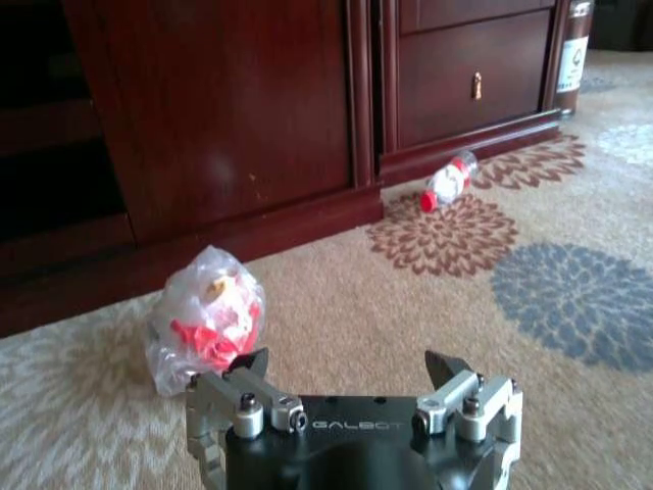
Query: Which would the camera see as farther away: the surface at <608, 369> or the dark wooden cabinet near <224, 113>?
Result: the dark wooden cabinet near <224, 113>
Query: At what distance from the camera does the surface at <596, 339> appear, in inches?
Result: 17.6 in
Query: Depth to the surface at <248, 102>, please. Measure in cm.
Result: 64.6 cm
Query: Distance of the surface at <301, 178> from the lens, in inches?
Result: 28.8 in
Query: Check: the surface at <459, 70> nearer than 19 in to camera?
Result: no
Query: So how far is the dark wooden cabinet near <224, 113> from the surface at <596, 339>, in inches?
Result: 26.2 in
